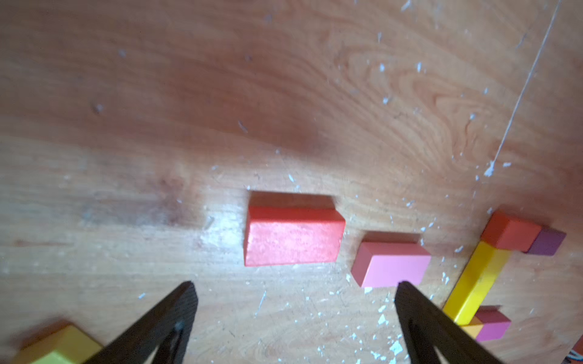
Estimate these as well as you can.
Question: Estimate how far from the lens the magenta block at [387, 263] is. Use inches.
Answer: 5.9 inches from the camera.

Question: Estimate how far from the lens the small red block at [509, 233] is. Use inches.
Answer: 7.5 inches from the camera.

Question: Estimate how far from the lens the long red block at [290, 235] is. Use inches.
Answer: 4.7 inches from the camera.

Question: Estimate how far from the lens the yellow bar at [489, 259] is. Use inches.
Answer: 7.7 inches from the camera.

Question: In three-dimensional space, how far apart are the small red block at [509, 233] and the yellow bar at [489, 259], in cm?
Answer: Approximately 2.9 centimetres.

